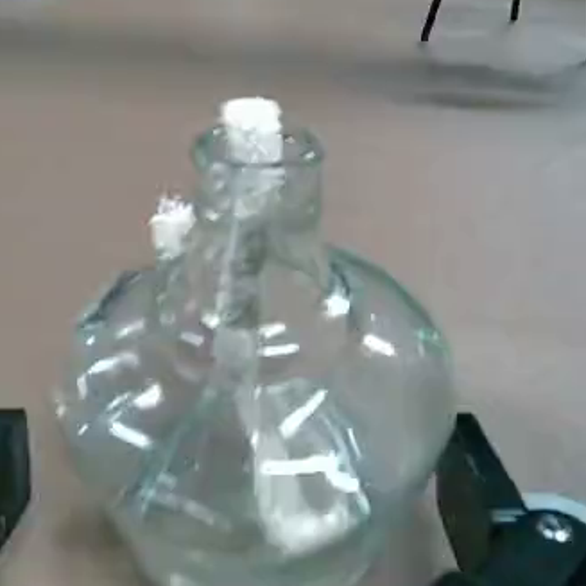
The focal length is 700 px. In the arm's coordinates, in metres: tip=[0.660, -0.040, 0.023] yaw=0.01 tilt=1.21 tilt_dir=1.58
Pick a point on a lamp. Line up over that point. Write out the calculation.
Lamp: at (262, 418)
Going straight down, the gripper lands at: (236, 420)
Offset right in the image ~ 0.008 m
Offset up in the image ~ -0.029 m
Image right, in the arm's axes = (cos(yaw), sin(yaw)) = (cos(0.01), sin(0.01)) = (1.000, 0.010)
Image up, in the arm's axes = (-sin(yaw), cos(yaw)) = (-0.010, 1.000)
Move = offset right * image right + offset up * image up = 0.008 * (1.000, 0.010) + (-0.029) * (-0.010, 1.000) = (0.008, -0.029) m
New position = tip + move = (0.660, -0.040) + (0.008, -0.029) = (0.668, -0.069) m
Length of the move = sqrt(0.008**2 + (-0.029)**2) = 0.030 m
Lined up before the move (within 0.02 m)? 0.030 >= 0.02, so no
